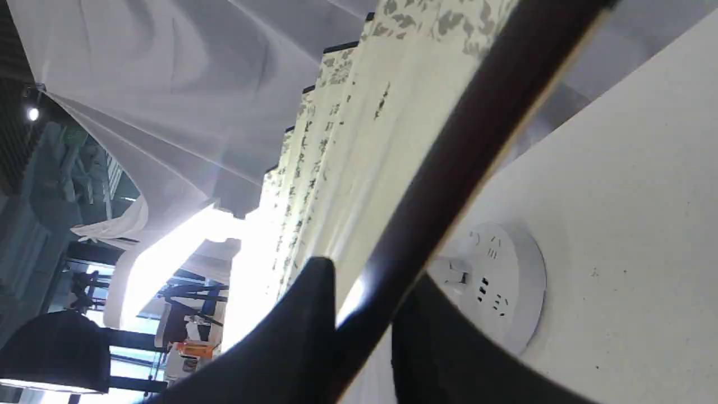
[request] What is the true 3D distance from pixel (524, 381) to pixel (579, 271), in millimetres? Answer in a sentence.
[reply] They're about 436 mm apart.
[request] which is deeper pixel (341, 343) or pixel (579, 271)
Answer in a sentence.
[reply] Pixel (579, 271) sits farther back.
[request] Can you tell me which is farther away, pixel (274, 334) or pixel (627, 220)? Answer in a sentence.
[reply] Pixel (627, 220) is further away.
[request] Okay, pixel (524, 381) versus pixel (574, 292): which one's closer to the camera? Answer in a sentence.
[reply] I'd say pixel (524, 381).
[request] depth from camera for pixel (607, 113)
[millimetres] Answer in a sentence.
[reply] It's 495 mm away.
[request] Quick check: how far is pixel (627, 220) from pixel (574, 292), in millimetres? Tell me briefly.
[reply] Roughly 82 mm.
